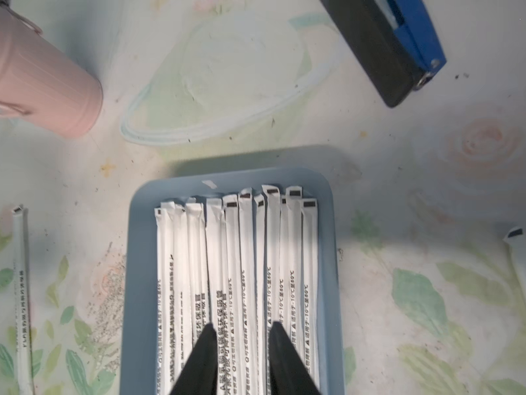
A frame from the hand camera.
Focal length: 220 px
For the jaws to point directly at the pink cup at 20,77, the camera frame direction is up.
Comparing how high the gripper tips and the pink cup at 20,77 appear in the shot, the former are lower.
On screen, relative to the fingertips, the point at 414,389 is lower.
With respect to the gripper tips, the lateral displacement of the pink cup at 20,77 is 22 centimeters to the left.
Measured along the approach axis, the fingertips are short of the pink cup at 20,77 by 19 centimeters.
